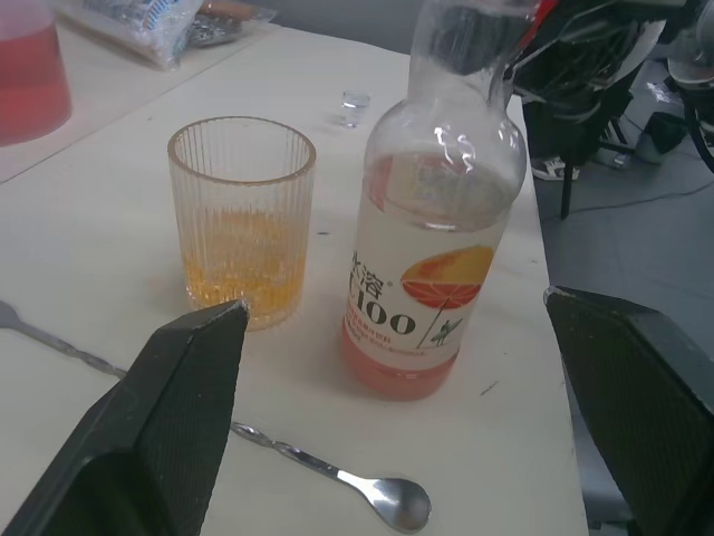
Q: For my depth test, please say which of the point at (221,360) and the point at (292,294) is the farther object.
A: point at (292,294)
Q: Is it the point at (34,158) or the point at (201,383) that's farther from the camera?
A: point at (34,158)
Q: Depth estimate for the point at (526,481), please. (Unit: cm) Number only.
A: 19.6
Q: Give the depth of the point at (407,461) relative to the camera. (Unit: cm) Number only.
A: 19.6
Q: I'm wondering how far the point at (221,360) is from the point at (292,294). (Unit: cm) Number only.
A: 16.8
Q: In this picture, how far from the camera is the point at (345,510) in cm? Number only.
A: 17.7
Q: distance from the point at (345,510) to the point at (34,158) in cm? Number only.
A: 34.7
